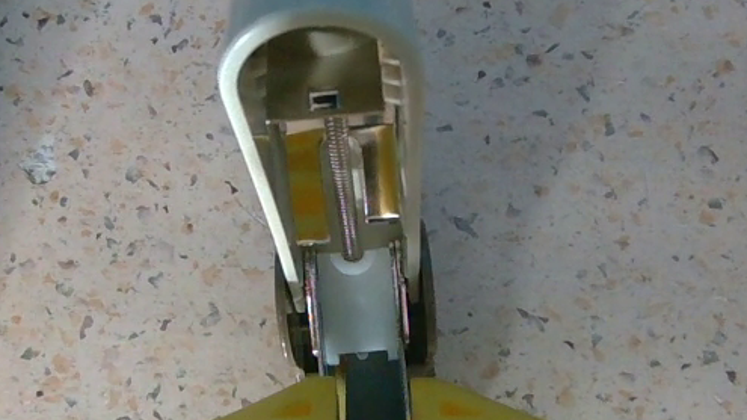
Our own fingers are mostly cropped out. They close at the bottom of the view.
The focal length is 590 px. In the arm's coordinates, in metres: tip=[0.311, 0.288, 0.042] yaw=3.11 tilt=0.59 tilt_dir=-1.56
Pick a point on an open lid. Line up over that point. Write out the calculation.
Open lid: at (322, 65)
Where the gripper would land: (376, 411)
Gap right in the picture ≈ -0.005 m
Gap up in the picture ≈ 0.047 m
Picture right, in the arm's axes = (cos(yaw), sin(yaw)) = (cos(3.11), sin(3.11)) = (-1.000, 0.032)
Picture up, in the arm's axes = (-sin(yaw), cos(yaw)) = (-0.032, -1.000)
Move = gap right × picture right + gap up × picture up = -0.005 × (-1.000, 0.032) + 0.047 × (-0.032, -1.000) = (0.003, -0.047) m
Goal = tip + move = (0.311, 0.288) + (0.003, -0.047) = (0.314, 0.241) m
Length of the move = √(0.003² + (-0.047)²) = 0.047 m
Lined up before the move (within 0.02 m)? 0.047 ≥ 0.02, so no
